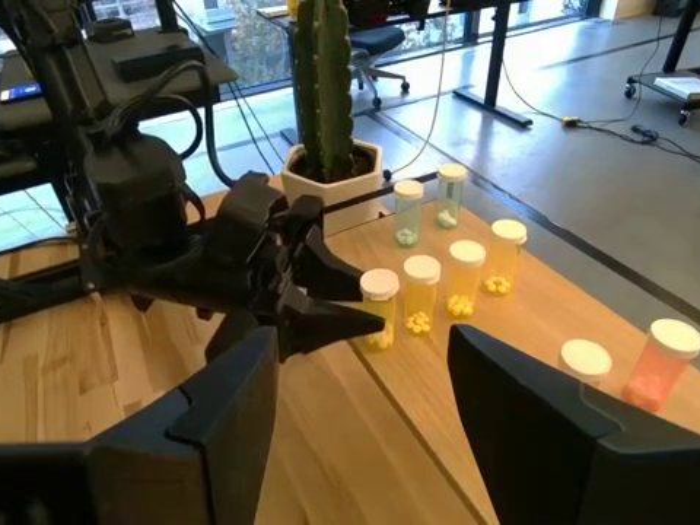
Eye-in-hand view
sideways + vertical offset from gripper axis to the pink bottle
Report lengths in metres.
0.191 m right and 0.085 m down, roughly.

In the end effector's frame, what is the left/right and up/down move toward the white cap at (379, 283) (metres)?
Shift 0.027 m right and 0.075 m down.

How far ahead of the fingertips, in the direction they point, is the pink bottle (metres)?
It's 0.141 m.

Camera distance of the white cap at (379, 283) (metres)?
Looks like 0.331 m.

